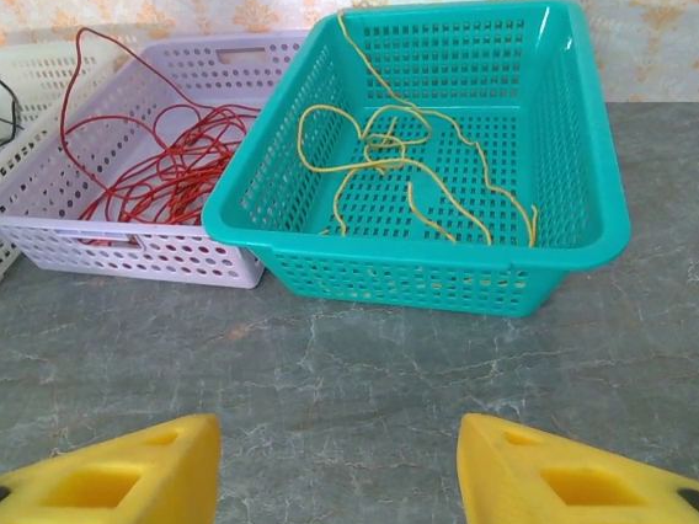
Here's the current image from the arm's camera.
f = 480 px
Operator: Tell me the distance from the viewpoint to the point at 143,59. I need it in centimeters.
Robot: 59.1 cm
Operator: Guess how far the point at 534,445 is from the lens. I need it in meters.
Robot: 0.077 m
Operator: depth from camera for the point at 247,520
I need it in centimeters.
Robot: 29.0 cm
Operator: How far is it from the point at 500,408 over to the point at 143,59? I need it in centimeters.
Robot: 57.1 cm
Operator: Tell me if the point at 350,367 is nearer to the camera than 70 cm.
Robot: Yes
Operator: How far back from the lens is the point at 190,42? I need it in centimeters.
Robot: 58.9 cm
